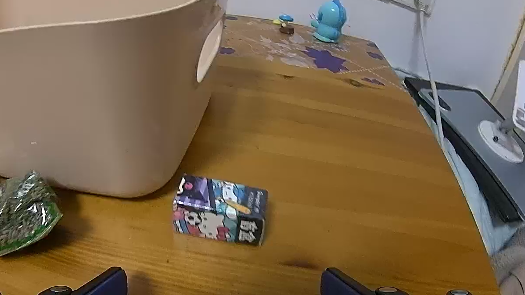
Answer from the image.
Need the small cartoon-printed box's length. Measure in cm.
around 5.1cm
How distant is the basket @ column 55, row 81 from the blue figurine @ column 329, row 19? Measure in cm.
around 43.0cm
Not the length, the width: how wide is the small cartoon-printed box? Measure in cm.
around 3.4cm
